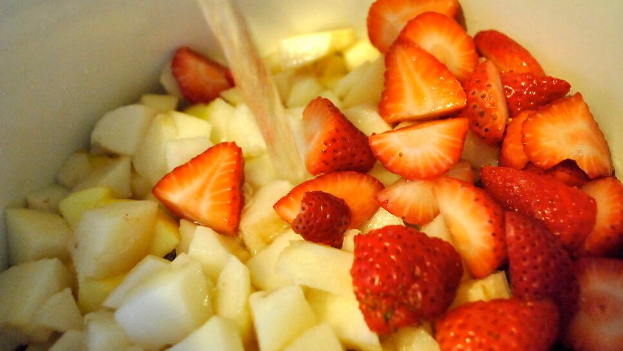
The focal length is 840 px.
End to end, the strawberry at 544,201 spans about 0.034 meters.
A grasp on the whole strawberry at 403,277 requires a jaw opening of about 0.028 meters.
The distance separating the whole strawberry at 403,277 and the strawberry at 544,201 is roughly 0.049 meters.
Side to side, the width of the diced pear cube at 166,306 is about 0.018 meters.
